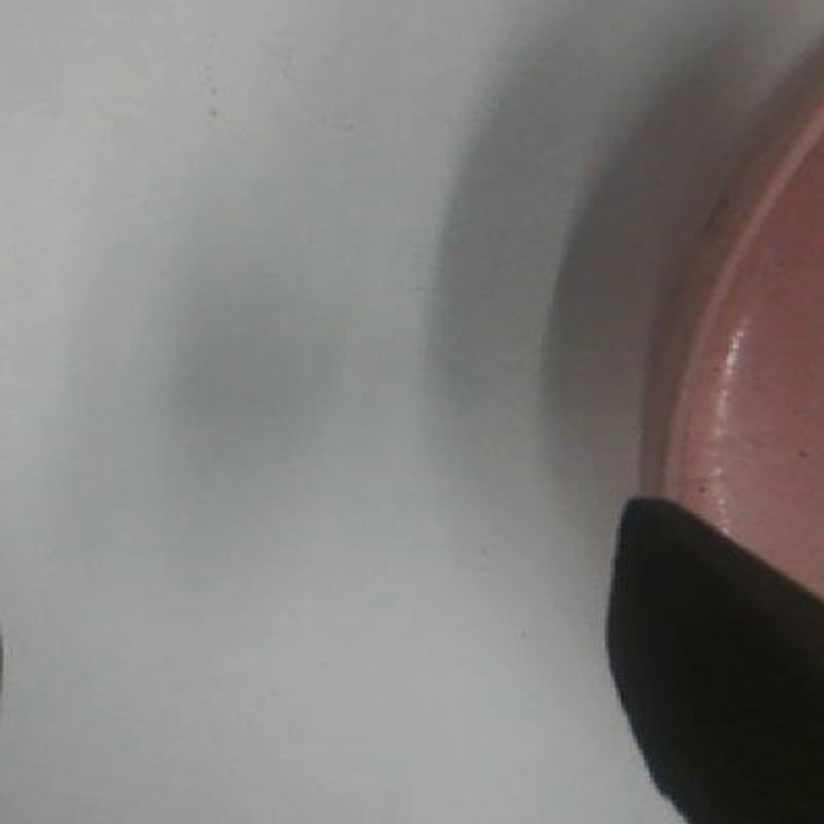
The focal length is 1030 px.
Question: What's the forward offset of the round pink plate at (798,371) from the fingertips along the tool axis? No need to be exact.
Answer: 8 cm.

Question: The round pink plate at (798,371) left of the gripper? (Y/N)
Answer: N.

